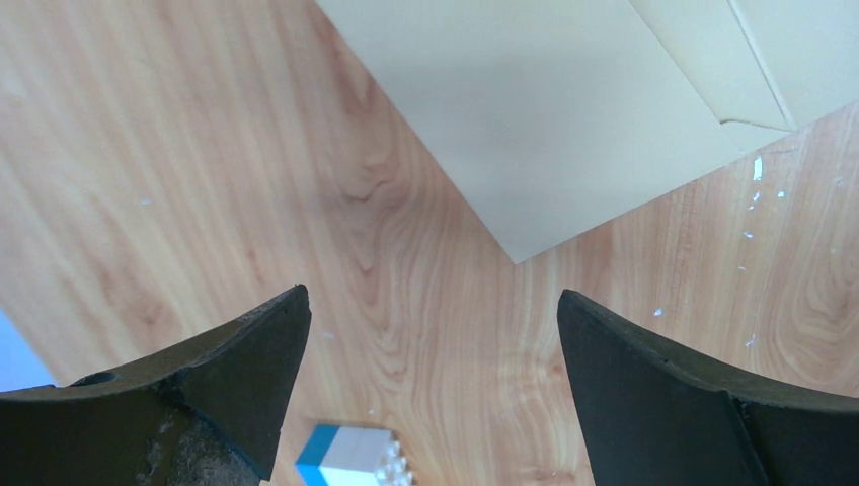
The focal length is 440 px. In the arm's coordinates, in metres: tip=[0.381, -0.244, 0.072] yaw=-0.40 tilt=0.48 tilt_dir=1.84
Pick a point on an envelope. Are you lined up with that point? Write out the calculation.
Envelope: pixel (576, 103)
Going straight down, the gripper lands at: (472, 228)
Gap right in the picture ≈ 0.035 m
Gap up in the picture ≈ 0.057 m
Picture right, in the arm's axes = (cos(yaw), sin(yaw)) = (cos(-0.40), sin(-0.40)) = (0.921, -0.389)
Picture up, in the arm's axes = (-sin(yaw), cos(yaw)) = (0.389, 0.921)
Move = gap right × picture right + gap up × picture up = 0.035 × (0.921, -0.389) + 0.057 × (0.389, 0.921) = (0.054, 0.039) m
Goal = tip + move = (0.381, -0.244) + (0.054, 0.039) = (0.435, -0.205) m
Length of the move = √(0.054² + 0.039²) = 0.067 m
Lined up (within 0.02 m)? 0.067 ≥ 0.02, so no
